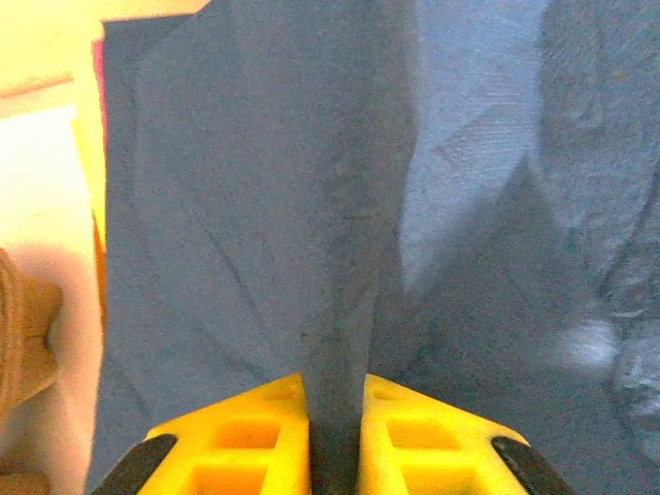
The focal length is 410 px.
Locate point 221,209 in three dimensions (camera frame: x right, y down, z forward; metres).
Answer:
(-0.036, -0.013, 0.135)

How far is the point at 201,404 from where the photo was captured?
0.426 feet

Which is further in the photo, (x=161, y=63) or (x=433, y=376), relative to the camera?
(x=161, y=63)

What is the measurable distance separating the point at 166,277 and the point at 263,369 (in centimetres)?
4.8

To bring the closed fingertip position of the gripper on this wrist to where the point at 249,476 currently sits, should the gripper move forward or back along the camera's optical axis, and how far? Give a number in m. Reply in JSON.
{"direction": "back", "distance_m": 0.035}

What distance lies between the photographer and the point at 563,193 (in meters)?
0.12

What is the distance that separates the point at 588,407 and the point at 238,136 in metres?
0.13

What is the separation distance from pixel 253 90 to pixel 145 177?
0.05 meters

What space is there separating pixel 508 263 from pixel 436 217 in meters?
0.03

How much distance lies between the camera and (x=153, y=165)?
0.472ft

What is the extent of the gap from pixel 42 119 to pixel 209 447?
28.7cm

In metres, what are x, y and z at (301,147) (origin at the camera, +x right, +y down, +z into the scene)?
(-0.008, -0.030, 0.124)

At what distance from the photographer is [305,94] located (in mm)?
125

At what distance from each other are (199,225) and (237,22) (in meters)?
0.07

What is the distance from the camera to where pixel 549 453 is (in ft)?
0.36

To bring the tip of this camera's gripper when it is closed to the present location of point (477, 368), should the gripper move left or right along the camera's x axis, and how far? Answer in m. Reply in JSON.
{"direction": "right", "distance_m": 0.041}

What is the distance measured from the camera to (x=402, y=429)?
0.07m

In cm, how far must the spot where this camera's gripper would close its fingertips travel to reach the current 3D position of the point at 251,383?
4.1

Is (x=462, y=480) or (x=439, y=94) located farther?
(x=439, y=94)

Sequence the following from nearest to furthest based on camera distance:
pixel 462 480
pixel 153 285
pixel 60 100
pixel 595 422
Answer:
pixel 462 480
pixel 595 422
pixel 153 285
pixel 60 100

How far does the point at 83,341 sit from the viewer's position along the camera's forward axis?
0.23 m

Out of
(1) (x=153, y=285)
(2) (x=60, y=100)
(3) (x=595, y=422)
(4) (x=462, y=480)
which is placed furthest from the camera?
(2) (x=60, y=100)

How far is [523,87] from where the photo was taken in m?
0.13

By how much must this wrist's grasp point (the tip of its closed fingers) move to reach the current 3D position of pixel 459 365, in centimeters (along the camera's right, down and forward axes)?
(3.6, 0.0, 2.1)

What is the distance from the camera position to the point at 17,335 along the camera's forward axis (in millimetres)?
195

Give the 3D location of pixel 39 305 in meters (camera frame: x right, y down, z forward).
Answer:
(-0.158, 0.032, 0.220)
